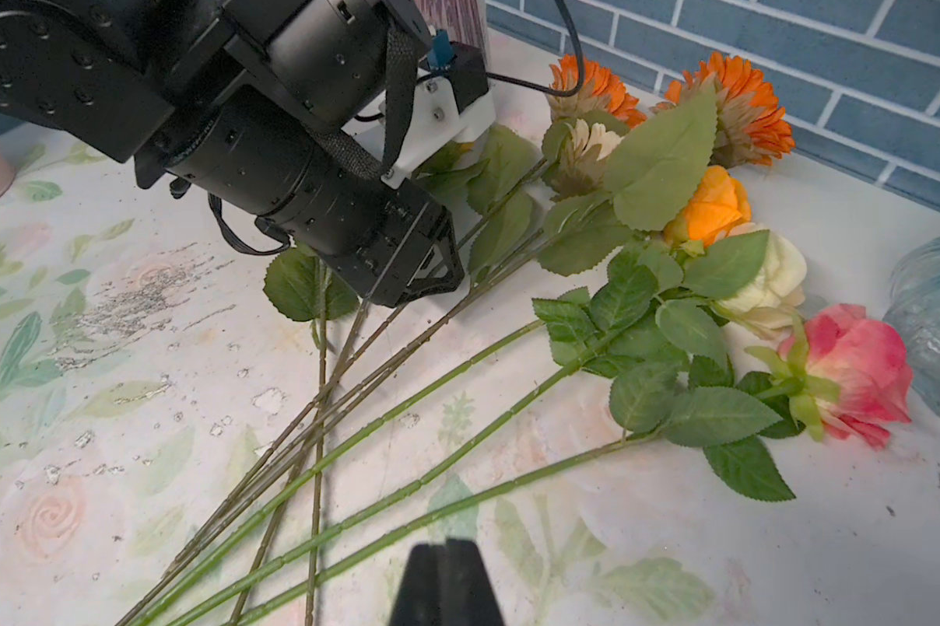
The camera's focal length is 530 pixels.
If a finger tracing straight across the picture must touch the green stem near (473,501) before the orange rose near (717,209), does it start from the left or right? left
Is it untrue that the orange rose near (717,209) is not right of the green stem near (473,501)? yes
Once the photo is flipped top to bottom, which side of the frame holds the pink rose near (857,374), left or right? right
